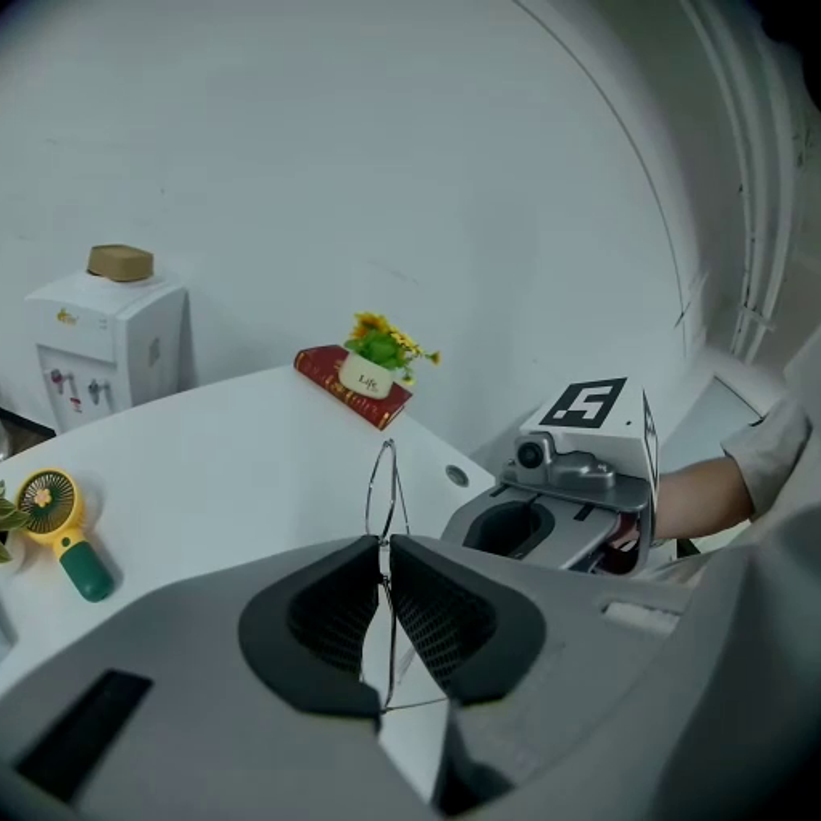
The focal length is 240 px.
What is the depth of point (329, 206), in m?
0.50
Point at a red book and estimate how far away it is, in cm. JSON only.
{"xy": [319, 363], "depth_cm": 57.4}
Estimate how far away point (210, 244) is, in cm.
47.2
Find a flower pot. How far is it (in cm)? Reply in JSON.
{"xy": [363, 377], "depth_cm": 52.3}
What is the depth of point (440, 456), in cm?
59.4
